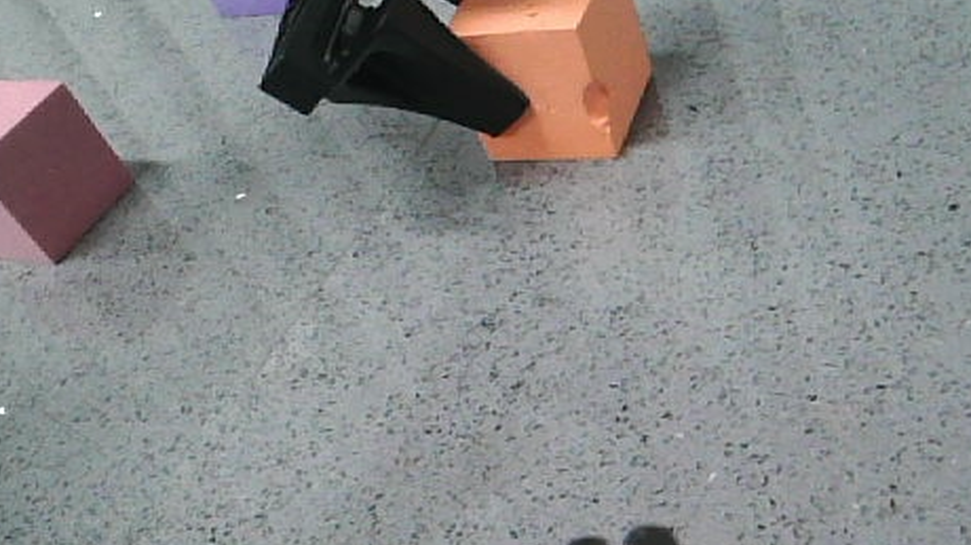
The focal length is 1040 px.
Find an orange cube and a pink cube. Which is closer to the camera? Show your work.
Orange cube: pixel (549, 15), depth: about 39.1 cm
Pink cube: pixel (34, 174), depth: about 46.5 cm
Depths: 39.1 < 46.5
Closer to the camera: orange cube
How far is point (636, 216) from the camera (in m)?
0.397
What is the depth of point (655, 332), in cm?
35.3
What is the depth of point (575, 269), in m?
0.385
